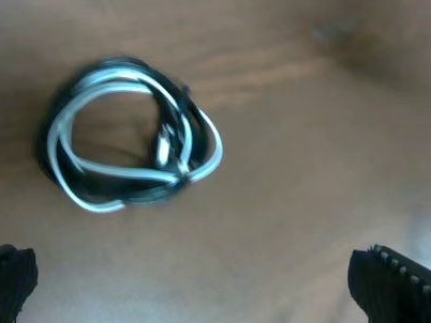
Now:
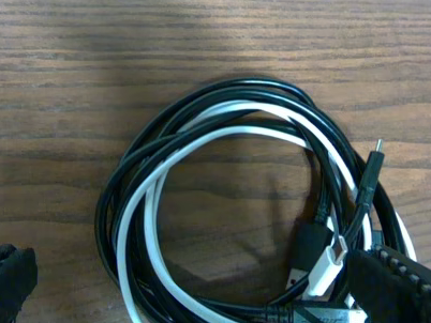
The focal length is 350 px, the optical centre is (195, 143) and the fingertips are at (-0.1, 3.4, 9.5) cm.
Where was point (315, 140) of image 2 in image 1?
[153, 87]
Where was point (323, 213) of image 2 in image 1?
[164, 124]
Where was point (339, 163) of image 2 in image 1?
[168, 96]
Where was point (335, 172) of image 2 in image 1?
[167, 102]
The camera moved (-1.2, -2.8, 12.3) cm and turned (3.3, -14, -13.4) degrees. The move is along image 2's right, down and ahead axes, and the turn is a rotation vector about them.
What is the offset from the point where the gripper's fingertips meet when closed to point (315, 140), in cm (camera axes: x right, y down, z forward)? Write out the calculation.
In image 1: (153, 87)
Lens distortion: small
Corrected for the turn = (153, 87) rotated by (-3.3, 14, 13.4) degrees = (250, 109)
Shift in x = 250 - 315 = -65 px
Pixels from centre = 250 - 195 = 55 px
Depth = (focal length * move right - pixels from centre * move ahead) / shift = (350 * (-1.2) - 55 * 12.3) / (-65) = (-420 - 676.5) / (-65) = -1096.5 / (-65) = 16.9 cm
Right of the camera = (x - centre x) * depth / focal length = (315 - 195) * 16.9 / 350 = 5.8 cm
Down from the camera = (y - centre y) * depth / focal length = (140 - 143) * 16.9 / 350 = -0.1 cm
Offset = (right, down, depth) - fingertips = (5.8, -0.1, 16.9) - (-0.1, 3.4, 9.5) = (5.9, -3.5, 7.4) cm
Between the fingers? no
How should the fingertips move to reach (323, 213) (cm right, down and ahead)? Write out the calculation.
In image 1: (164, 124)
Lens distortion: small
Corrected for the turn = (164, 124) rotated by (-3.3, 14, 13.4) degrees = (252, 147)
Shift in x = 252 - 323 = -71 px
Pixels from centre = 252 - 195 = 57 px
Depth = (focal length * move right - pixels from centre * move ahead) / shift = (350 * (-1.2) - 57 * 12.3) / (-71) = (-420 - 701.1) / (-71) = -1121.1 / (-71) = 15.8 cm
Right of the camera = (x - centre x) * depth / focal length = (323 - 195) * 15.8 / 350 = 5.8 cm
Down from the camera = (y - centre y) * depth / focal length = (213 - 143) * 15.8 / 350 = 3.2 cm
Offset = (right, down, depth) - fingertips = (5.8, 3.2, 15.8) - (-0.1, 3.4, 9.5) = (5.9, -0.2, 6.3) cm
Between the fingers? no
